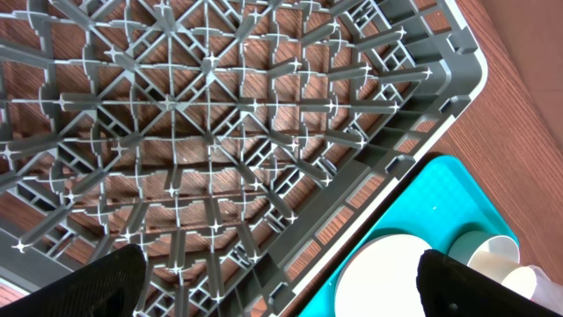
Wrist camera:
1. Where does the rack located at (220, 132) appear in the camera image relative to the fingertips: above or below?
Above.
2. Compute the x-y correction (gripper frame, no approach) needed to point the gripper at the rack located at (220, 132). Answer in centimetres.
Left 7.2 cm and down 4.6 cm.
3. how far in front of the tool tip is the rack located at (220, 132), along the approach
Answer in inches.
9.5 in.
